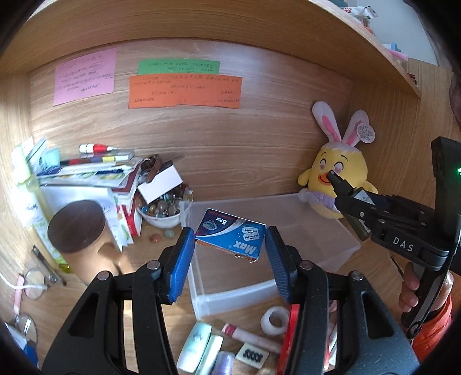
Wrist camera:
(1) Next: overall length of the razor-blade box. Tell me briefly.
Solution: The actual length of the razor-blade box is close to 1.8 inches.
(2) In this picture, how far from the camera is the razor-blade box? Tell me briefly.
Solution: From where the picture was taken, the razor-blade box is about 4.5 inches away.
